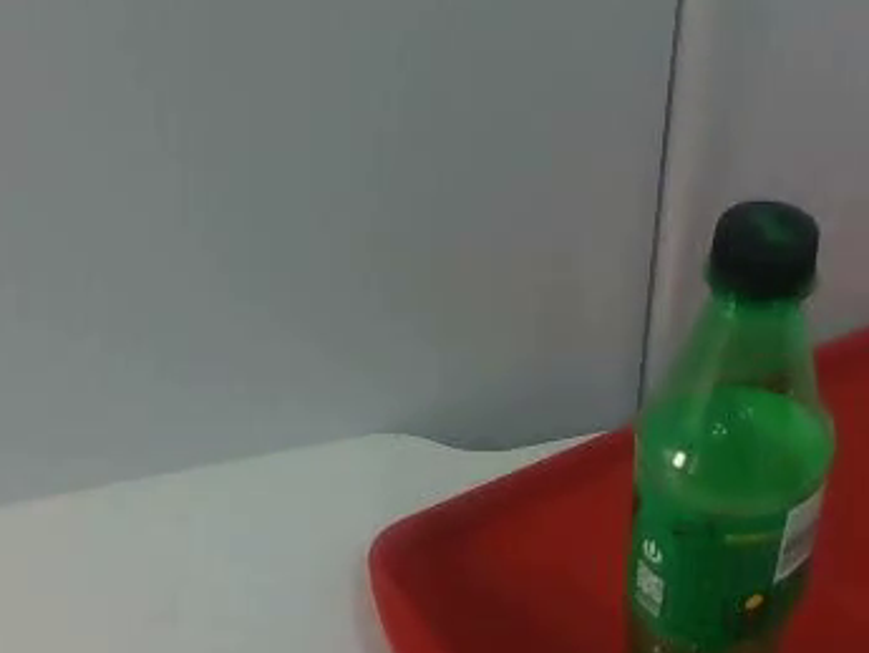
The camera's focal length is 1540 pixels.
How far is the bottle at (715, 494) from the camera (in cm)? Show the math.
True size ≈ 5.7 cm
Endpoints: (635, 477), (817, 516)
Size in the image = √((817 - 635)² + (516 - 477)²) = 186 px
Distance from the camera = focal length · true size / size in the image = 1540 · 5.7 / 186 = 47.2 cm
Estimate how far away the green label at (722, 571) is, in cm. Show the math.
True size ≈ 5.7 cm
Endpoints: (627, 575), (806, 568)
Size in the image = √((806 - 627)² + (575 - 568)²) = 179 px
Distance from the camera = focal length · true size / size in the image = 1540 · 5.7 / 179 = 49.0 cm
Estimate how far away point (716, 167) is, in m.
0.68
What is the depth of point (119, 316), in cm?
65.2
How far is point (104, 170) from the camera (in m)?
0.60
